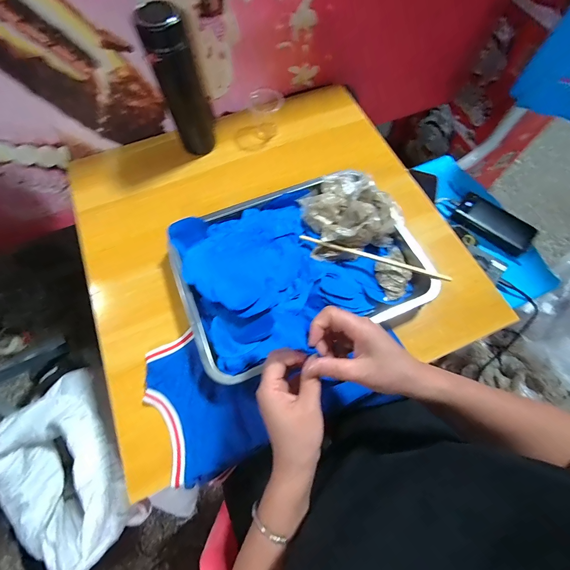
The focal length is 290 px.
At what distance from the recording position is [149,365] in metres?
0.413

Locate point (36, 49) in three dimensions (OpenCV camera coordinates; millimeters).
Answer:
(-388, -368, 450)

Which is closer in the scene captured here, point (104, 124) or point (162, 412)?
point (162, 412)

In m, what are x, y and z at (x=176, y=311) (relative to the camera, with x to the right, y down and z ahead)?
(-0.170, 0.041, 0.452)

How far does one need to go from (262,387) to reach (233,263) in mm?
191

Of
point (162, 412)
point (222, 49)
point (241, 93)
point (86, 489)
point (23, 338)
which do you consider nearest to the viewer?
point (162, 412)

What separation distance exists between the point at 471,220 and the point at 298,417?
611 millimetres

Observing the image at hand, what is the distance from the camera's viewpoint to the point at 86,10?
0.433m

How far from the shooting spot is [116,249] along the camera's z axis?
534mm

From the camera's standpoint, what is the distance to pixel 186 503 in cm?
77.0

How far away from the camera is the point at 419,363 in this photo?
29.8cm

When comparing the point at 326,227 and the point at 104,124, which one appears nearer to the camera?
the point at 326,227

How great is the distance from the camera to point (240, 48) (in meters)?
0.588

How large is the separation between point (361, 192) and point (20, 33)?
0.564 metres

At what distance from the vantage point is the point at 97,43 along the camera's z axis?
46.9 centimetres

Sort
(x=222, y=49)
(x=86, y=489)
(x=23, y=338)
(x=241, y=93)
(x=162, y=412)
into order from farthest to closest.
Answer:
(x=23, y=338)
(x=241, y=93)
(x=222, y=49)
(x=86, y=489)
(x=162, y=412)

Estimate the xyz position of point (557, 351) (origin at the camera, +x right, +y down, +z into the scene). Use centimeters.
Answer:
(71.0, 17.2, 75.2)

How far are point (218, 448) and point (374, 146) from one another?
0.612 meters

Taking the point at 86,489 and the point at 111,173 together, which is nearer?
the point at 86,489

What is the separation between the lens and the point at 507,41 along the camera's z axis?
90.5cm

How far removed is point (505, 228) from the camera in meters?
0.631

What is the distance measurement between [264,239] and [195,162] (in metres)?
0.296

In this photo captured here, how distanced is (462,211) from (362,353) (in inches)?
21.39
